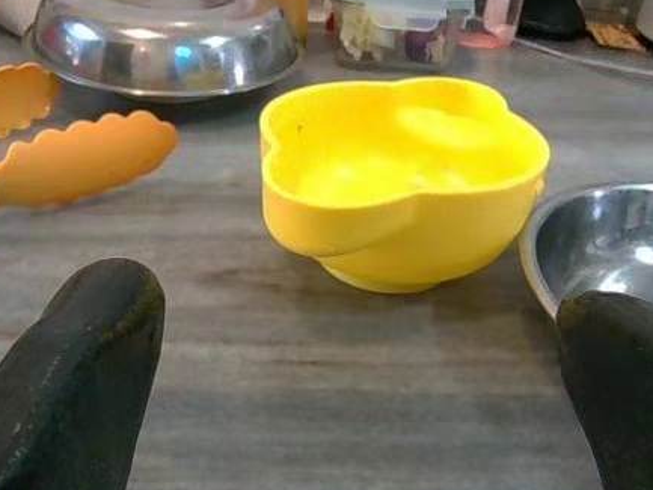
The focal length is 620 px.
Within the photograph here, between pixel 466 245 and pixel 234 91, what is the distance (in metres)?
0.21

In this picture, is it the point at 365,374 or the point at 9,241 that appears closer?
the point at 365,374

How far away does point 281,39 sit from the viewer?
0.40 m

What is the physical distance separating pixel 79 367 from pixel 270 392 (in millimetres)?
124

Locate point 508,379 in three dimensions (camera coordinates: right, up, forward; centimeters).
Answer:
(6.0, -4.4, 19.9)

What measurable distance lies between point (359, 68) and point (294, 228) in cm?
32.8

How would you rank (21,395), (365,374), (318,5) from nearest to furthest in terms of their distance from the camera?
(21,395), (365,374), (318,5)

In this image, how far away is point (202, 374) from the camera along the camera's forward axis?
0.19 metres

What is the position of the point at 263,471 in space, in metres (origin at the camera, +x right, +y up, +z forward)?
(-0.017, -0.062, 0.164)

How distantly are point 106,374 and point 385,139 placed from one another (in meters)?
0.21

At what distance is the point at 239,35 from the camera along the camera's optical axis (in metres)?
0.37

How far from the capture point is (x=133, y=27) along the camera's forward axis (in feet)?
1.14

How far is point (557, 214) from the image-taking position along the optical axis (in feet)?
0.77

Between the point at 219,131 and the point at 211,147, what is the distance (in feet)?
0.08

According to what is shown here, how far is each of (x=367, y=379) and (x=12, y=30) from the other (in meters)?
0.44

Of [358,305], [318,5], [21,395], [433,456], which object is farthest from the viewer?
[318,5]

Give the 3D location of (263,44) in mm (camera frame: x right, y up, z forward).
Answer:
(-40, 125, 384)

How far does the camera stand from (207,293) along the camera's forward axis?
0.23 m

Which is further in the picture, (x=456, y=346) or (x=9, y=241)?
(x=9, y=241)

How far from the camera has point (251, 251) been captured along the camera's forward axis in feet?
0.82

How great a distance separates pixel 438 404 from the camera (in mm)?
189

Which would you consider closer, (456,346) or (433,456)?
(433,456)

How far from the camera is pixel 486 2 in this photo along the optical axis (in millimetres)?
566
